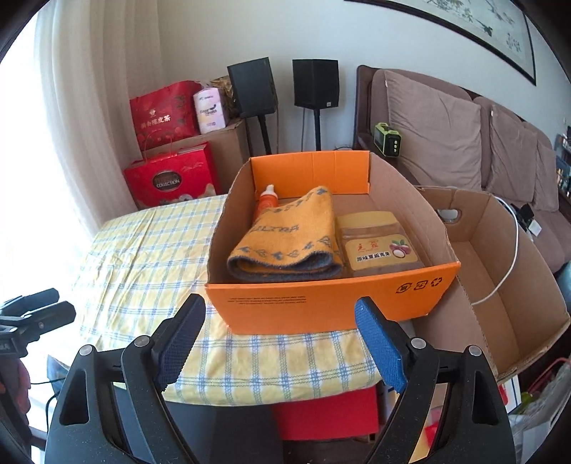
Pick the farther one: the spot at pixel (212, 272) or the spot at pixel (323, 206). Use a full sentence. Between the spot at pixel (212, 272) and the spot at pixel (323, 206), the one lying at greater depth is the spot at pixel (323, 206).
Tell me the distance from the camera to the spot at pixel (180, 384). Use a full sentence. The estimated depth of the spot at pixel (180, 384) from the camera is 18.1cm.
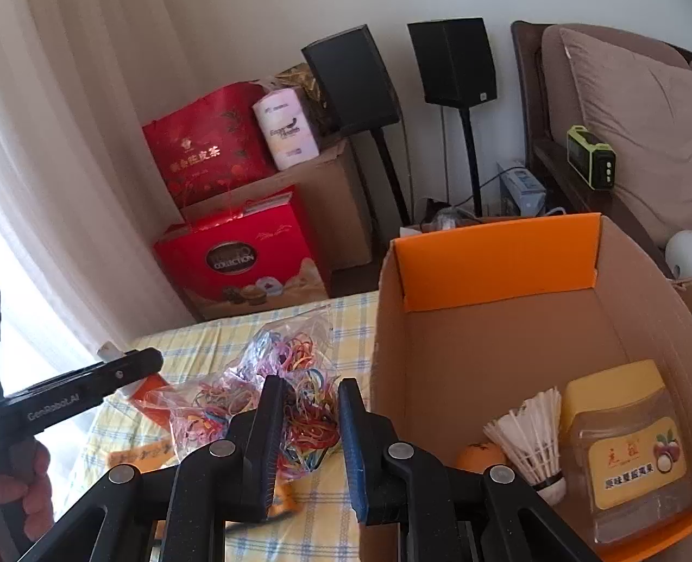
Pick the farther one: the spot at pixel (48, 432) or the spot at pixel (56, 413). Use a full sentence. Between the spot at pixel (48, 432) and the spot at pixel (56, 413), the one lying at greater depth is the spot at pixel (48, 432).
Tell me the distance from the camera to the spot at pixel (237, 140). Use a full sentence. The estimated depth of the spot at pixel (237, 140) from the camera is 58.4cm.
